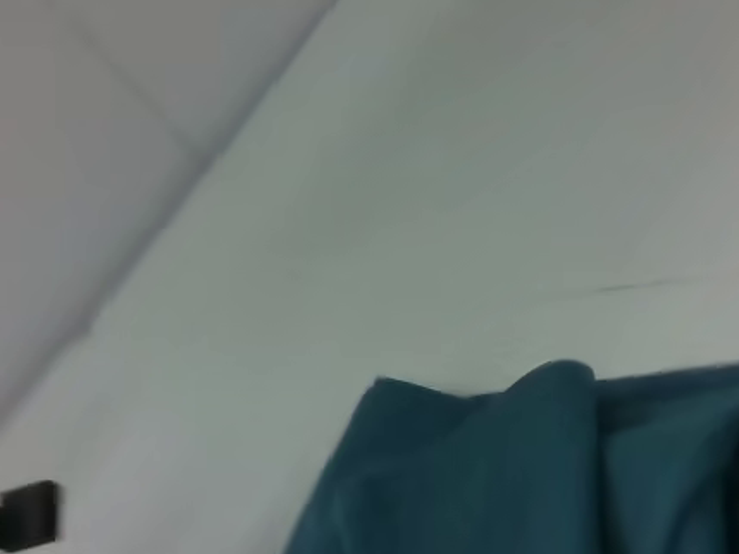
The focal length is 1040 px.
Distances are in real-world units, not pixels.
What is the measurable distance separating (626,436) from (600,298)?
12.7 centimetres

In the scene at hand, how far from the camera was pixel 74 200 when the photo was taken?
923mm

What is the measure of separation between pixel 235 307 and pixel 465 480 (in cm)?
36.4

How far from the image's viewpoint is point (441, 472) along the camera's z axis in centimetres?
42.2

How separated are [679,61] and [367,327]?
0.769ft

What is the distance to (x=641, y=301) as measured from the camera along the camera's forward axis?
1.578 ft

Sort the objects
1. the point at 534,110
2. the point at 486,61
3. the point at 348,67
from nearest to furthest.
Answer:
the point at 534,110 < the point at 486,61 < the point at 348,67

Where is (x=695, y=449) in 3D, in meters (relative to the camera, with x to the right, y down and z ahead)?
(0.109, 0.058, 0.353)

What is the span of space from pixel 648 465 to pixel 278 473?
0.25 metres

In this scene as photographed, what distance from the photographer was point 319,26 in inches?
42.87

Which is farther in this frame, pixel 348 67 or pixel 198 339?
pixel 348 67

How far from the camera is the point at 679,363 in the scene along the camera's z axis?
43.8cm

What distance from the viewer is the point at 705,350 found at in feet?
1.43

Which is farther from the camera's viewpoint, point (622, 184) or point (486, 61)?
point (486, 61)

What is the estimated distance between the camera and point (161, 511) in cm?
59.9

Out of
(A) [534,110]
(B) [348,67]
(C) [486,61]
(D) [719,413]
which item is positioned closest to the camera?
(D) [719,413]

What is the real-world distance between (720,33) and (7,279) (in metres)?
0.59

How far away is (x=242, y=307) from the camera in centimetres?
73.6

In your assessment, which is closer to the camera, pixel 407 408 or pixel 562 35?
pixel 407 408

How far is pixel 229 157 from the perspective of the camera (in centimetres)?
98.5

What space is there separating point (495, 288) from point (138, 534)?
24.9cm

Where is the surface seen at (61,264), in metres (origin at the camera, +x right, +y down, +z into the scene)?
(-0.270, -0.011, 0.911)

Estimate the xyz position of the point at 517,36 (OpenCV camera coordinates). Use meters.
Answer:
(0.108, -0.175, 0.773)
